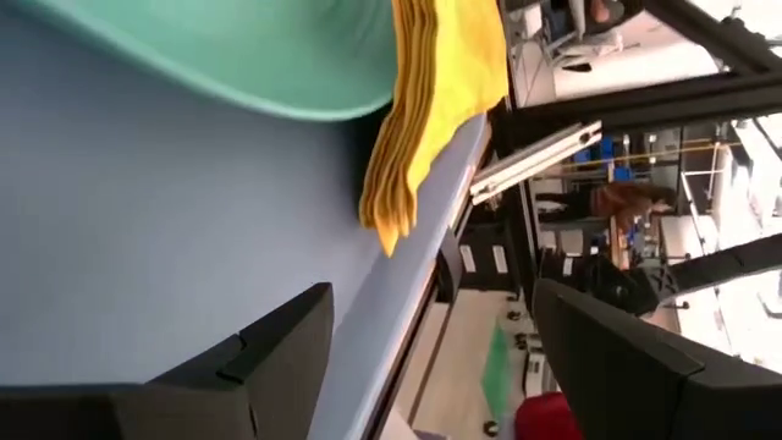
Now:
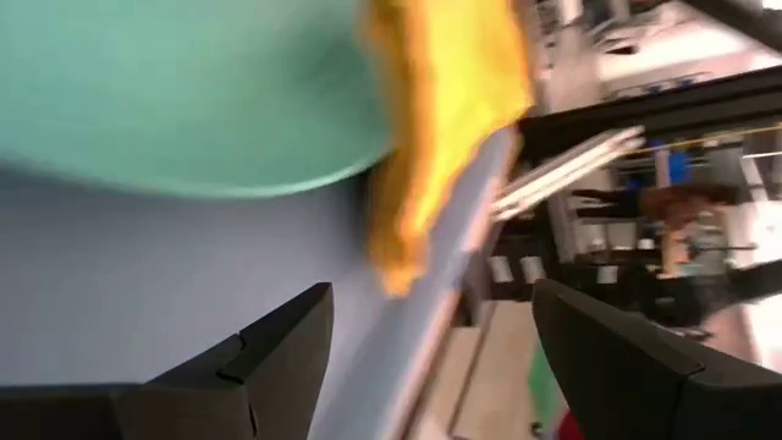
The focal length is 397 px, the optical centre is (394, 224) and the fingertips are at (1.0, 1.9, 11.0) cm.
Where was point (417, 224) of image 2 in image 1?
[409, 179]
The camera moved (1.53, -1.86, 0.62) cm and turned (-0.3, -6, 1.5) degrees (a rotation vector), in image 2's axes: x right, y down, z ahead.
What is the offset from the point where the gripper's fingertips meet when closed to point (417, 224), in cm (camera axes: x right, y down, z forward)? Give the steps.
Same point in image 1: (409, 179)
Lens distortion: small
Without the rotation = (409, 179) rotated by (0.3, 6, -1.5) degrees = (450, 176)
Parallax in y = 176 − 224 = -48 px
Pixels from centre = 176 − 224 = -48 px
Depth = (focal length × move down − pixels from centre × move ahead) / parallax = (397 × (-1.86) − (-48) × 0.62) / (-48) = (-738.42 − (-29.76)) / (-48) = -708.66 / (-48) = 14.8 cm
Right of the camera = (x − centre x) × depth / focal length = (417 − 394) × 14.8 / 397 = 0.9 cm
Down from the camera = (y − centre y) × depth / focal length = (224 − 224) × 14.8 / 397 = 0.0 cm
Offset = (right, down, depth) − fingertips = (0.9, 0.0, 14.8) − (1.0, 1.9, 11.0) = (-0.1, -1.9, 3.8) cm
If I closed now, would that point be between the fingertips? no
